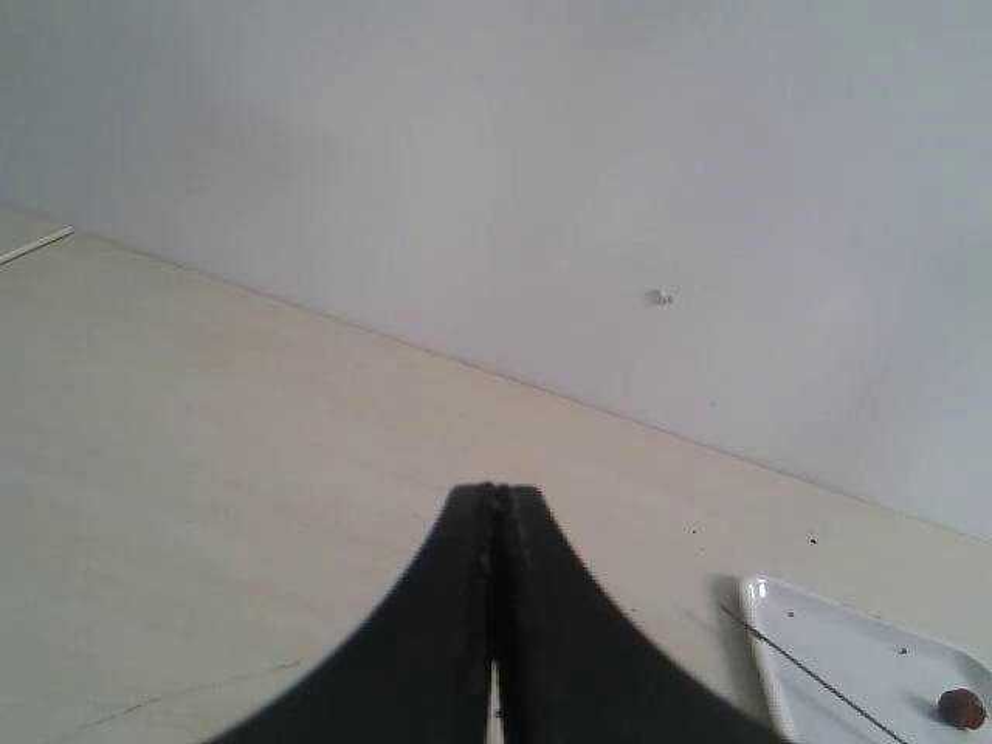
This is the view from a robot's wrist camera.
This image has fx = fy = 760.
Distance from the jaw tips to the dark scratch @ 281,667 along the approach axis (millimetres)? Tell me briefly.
176 mm forward.
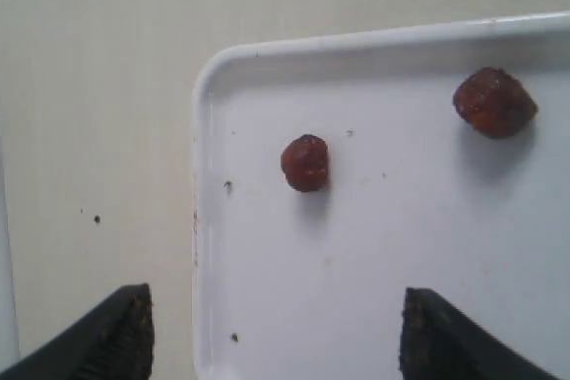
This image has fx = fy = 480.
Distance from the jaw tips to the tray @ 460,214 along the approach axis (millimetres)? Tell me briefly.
78 mm forward.
